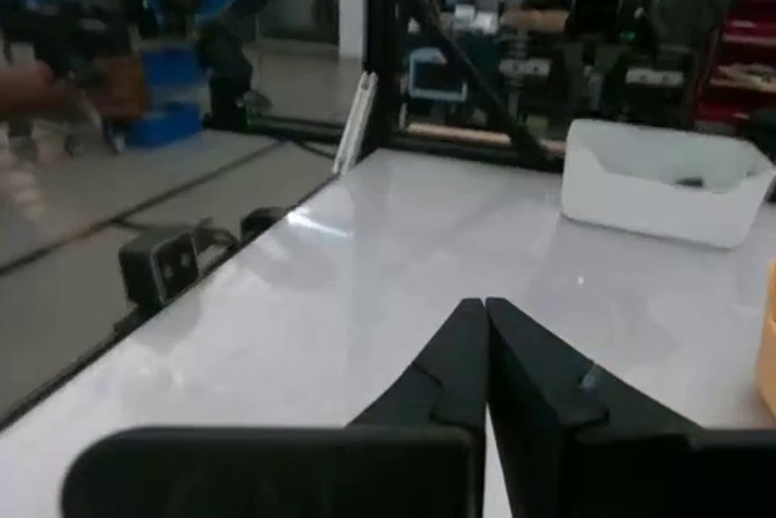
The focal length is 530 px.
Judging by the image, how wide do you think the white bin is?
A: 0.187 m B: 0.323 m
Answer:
A: 0.187 m
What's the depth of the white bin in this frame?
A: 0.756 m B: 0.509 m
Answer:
B: 0.509 m
